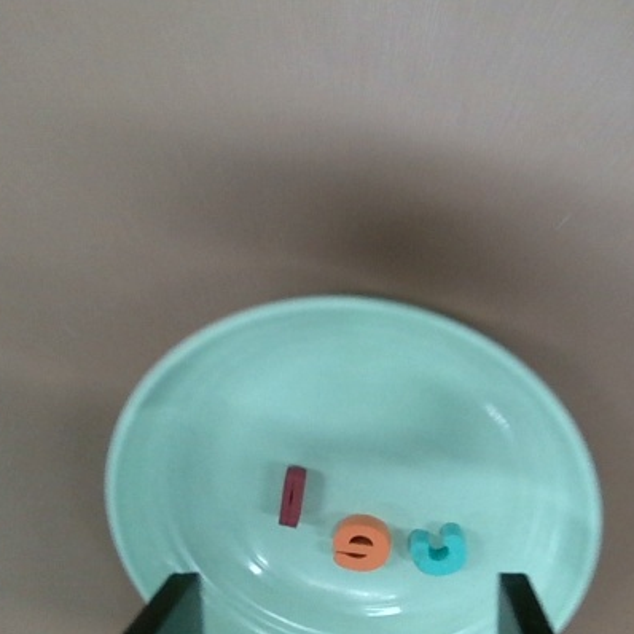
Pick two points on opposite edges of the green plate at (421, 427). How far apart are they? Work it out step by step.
Physical size: about 19.6 cm
Edge pixels: (107, 503), (599, 503)
Size in the image = 599 - 107 = 492 px
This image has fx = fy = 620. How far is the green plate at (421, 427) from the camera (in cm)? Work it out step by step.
Distance from the camera = focal length * physical size / size in the image = 620 * 19.6 / 492 = 24.7 cm
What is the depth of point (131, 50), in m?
0.214
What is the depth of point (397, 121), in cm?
21.7
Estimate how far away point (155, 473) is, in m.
0.260
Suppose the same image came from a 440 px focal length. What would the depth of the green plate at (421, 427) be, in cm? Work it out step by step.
Distance from the camera = focal length * physical size / size in the image = 440 * 19.6 / 492 = 17.5 cm
